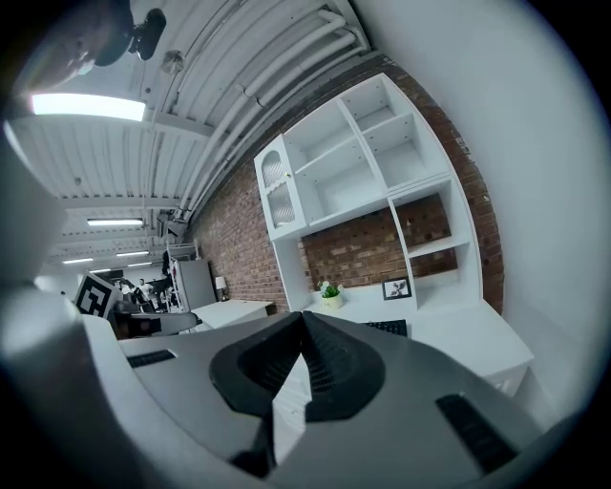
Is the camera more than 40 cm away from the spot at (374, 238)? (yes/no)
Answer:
Yes
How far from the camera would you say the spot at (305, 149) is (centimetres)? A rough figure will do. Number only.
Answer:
98
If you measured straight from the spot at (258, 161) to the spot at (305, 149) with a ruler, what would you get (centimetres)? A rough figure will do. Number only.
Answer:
36
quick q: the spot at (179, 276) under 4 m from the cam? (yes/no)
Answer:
Yes
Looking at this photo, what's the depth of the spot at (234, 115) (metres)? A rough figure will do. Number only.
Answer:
1.03
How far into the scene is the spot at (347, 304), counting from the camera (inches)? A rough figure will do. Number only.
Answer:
33
